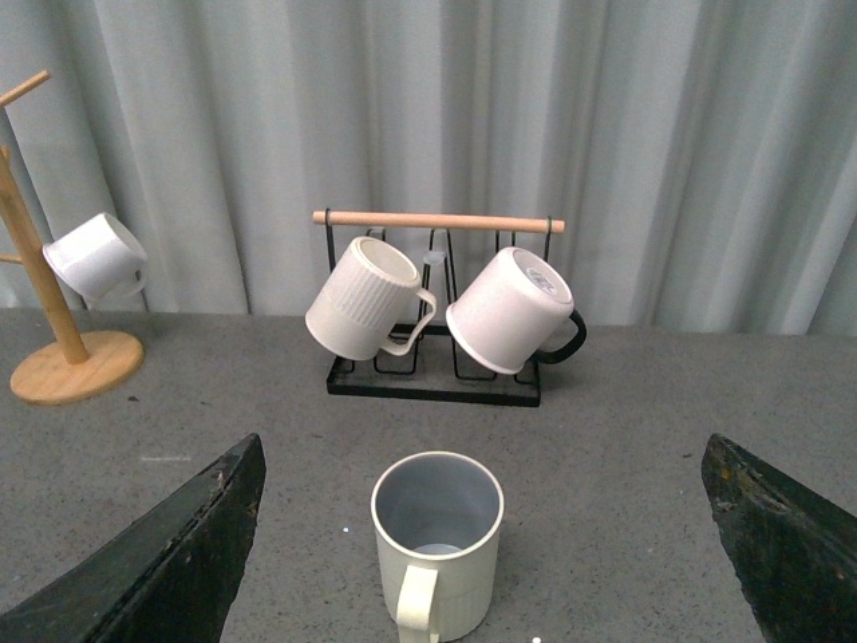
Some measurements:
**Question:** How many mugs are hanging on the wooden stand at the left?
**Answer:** There is one mug hanging on the wooden stand.

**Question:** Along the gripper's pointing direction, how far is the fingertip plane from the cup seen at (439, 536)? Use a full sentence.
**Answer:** Counting only the direction the gripper points, the cup seen at (439, 536) is ahead of the jaw tips by 19.6cm.

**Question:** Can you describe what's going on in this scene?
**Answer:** Several pale mugs are set out on a dark grey surface in front of a grey curtain. Some hang on a wooden stand or rest on a black rack with a wooden bar, while another stands upright near the front. Dark gripper fingers reach in from both lower sides of the view.

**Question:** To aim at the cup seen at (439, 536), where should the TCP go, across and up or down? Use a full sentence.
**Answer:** The gripper is lined up with the cup seen at (439, 536) once it moves 0.1cm left and 27.1cm down.

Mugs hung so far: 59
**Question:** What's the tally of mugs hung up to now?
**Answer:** 59 mugs so far

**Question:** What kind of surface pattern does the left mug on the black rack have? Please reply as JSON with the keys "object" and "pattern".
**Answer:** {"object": "left mug on the black rack", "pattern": "ribbed grooves on part of its side"}

